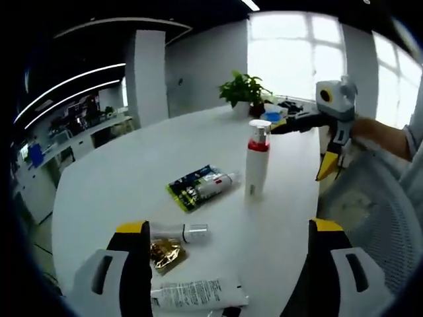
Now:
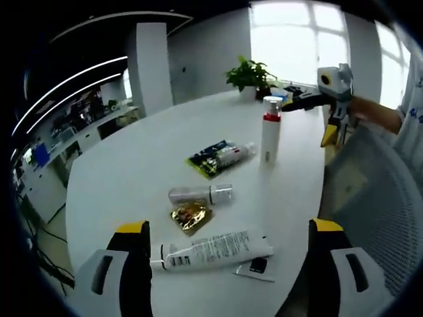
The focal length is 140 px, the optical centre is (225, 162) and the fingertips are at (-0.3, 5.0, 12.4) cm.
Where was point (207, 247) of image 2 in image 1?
[176, 293]
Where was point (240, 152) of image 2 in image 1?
[222, 183]
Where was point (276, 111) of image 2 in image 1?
[264, 139]
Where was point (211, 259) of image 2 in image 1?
[180, 304]
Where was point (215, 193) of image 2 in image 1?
[189, 233]
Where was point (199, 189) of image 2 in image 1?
[173, 228]
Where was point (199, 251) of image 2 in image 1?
[168, 295]
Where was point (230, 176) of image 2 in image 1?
[210, 210]
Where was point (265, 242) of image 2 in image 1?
[240, 292]
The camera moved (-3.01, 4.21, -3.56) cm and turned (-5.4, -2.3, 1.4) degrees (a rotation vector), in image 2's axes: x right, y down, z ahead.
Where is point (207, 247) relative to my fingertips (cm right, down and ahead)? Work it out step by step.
Match in image 1: (176, 293)
Lens distortion: too large to triangulate
Depth ~ 16.4 cm
Right of the camera ~ -2.4 cm
Down from the camera ~ 11.6 cm
Offset = (right, down, depth) - fingertips = (-2.4, 11.6, 16.4) - (-0.3, 5.0, 12.4) = (-2.1, 6.6, 4.0) cm
Would closing now pinch that exact spot? no
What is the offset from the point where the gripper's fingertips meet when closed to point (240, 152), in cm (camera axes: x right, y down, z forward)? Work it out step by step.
Match in image 1: (222, 183)
Lens distortion: small
With the camera's turn undone = (222, 183) rotated by (5.4, 2.3, -1.4) degrees = (228, 170)
Shift in y = 170 - 152 = 18 px
Pixels from centre = 170 - 162 = 8 px
Depth = (focal length * move down - pixels from centre * move ahead) / shift = (140 * 4.21 - 8 * (-3.56)) / 18 = (589.4 - (-28.48)) / 18 = 617.88 / 18 = 34.3 cm
Right of the camera = (x - centre x) * depth / focal length = (240 - 225) * 34.3 / 140 = 3.7 cm
Down from the camera = (y - centre y) * depth / focal length = (152 - 162) * 34.3 / 140 = -2.5 cm
Offset = (right, down, depth) - fingertips = (3.7, -2.5, 34.3) - (-0.3, 5.0, 12.4) = (4.0, -7.5, 21.9) cm
Would closing now pinch that exact spot? no
